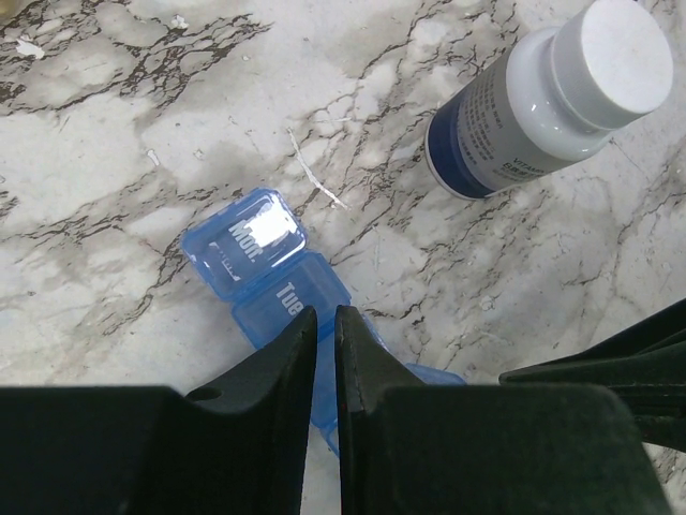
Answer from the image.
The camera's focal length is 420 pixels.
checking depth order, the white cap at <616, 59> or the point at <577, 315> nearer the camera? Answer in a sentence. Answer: Between the white cap at <616, 59> and the point at <577, 315>, the one closer to the camera is the white cap at <616, 59>.
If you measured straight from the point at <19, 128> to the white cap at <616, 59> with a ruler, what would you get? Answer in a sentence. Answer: The point at <19, 128> and the white cap at <616, 59> sit about 7.9in from each other.
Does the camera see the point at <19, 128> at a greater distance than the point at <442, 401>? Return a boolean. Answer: True
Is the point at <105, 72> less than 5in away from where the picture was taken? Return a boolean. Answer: False
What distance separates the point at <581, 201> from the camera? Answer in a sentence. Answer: Seen from the camera, the point at <581, 201> lies at a depth of 9.1in.
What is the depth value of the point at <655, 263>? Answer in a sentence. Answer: As far as I can tell, the point at <655, 263> is 9.6in from the camera.
